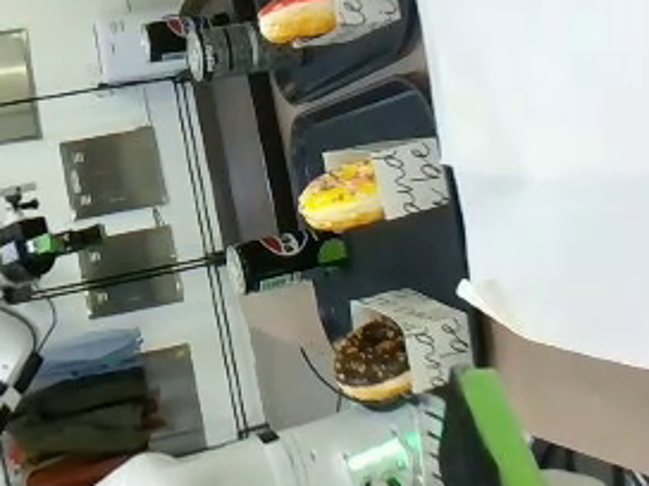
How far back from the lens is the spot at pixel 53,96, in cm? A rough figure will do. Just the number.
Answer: 453
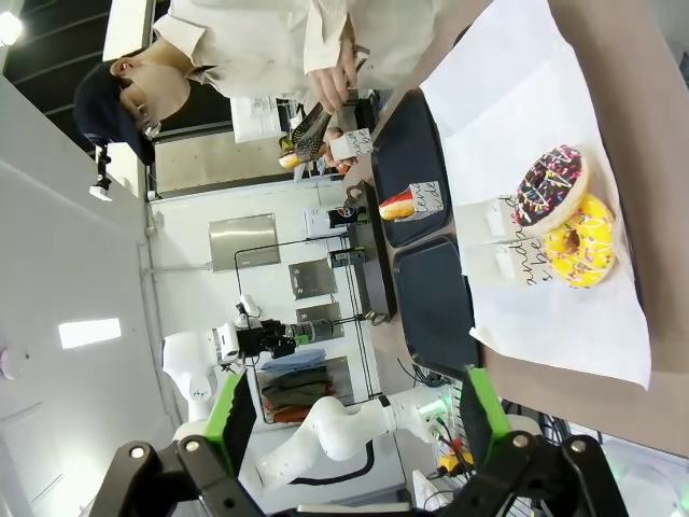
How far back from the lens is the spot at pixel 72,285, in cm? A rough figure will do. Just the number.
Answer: 276
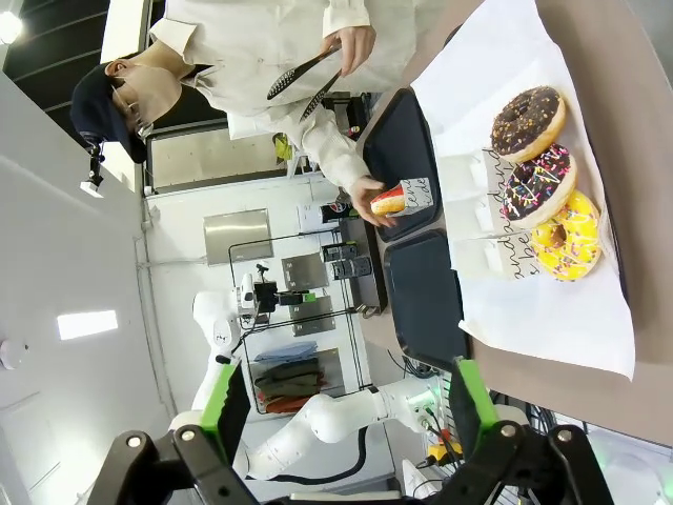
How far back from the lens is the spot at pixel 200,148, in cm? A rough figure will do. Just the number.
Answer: 459
